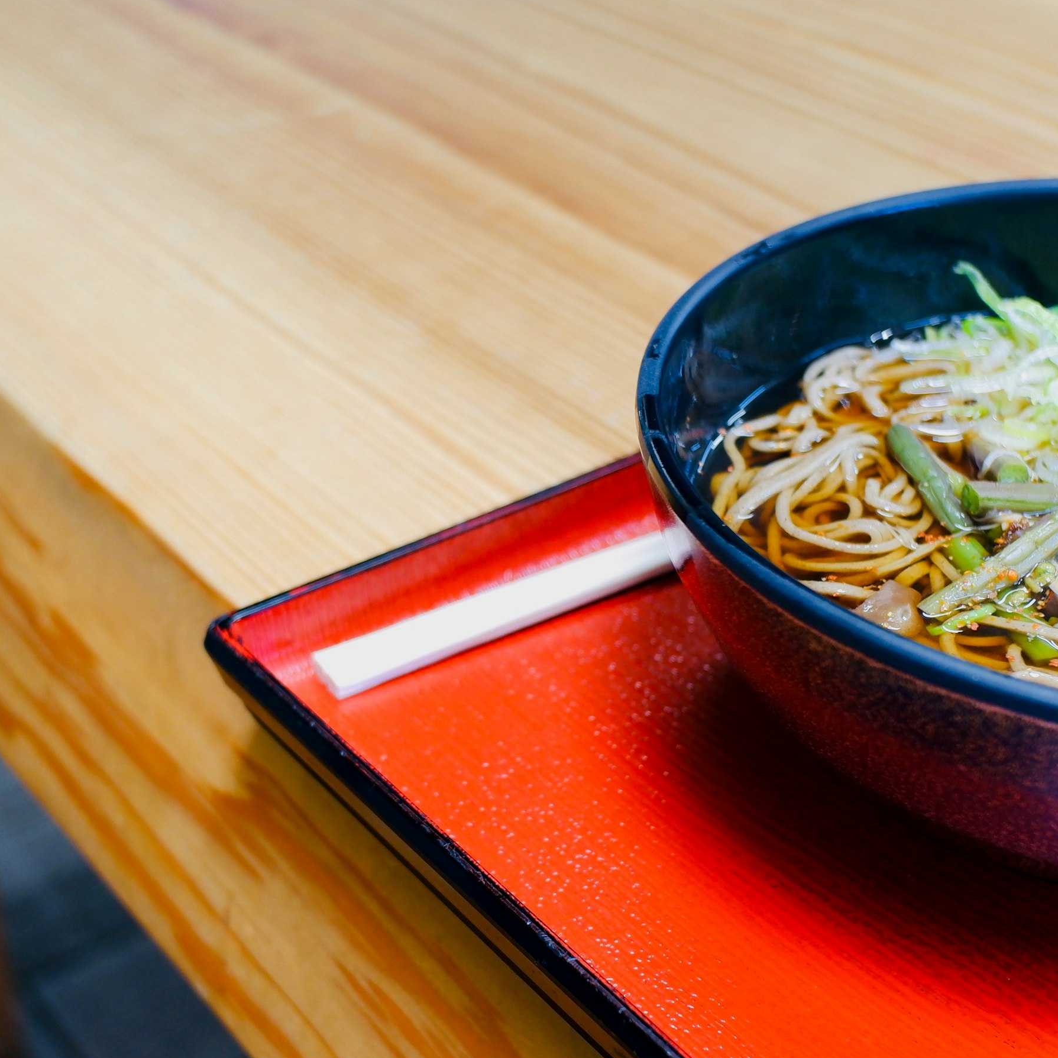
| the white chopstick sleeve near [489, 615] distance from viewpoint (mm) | 548 |
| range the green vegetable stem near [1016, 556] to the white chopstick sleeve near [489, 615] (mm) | 122 |
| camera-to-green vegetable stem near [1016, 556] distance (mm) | 497 |
